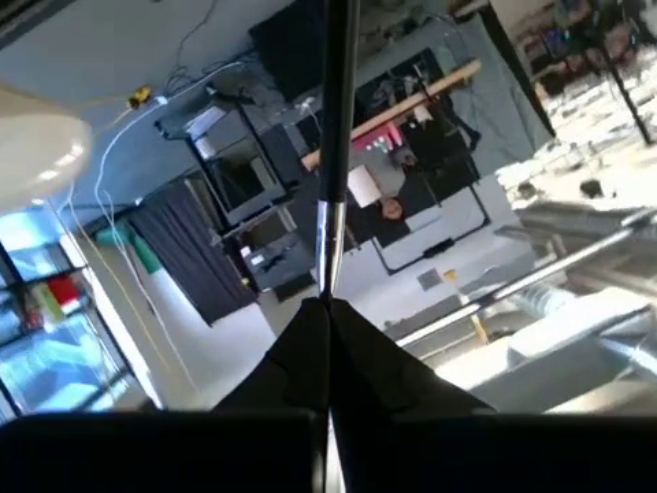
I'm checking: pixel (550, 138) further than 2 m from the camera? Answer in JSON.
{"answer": true}
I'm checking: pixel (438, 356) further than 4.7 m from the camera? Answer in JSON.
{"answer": false}
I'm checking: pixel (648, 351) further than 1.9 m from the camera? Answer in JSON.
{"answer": true}
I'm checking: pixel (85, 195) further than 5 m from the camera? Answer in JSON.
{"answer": false}
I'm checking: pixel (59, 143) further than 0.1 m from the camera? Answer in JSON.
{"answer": true}
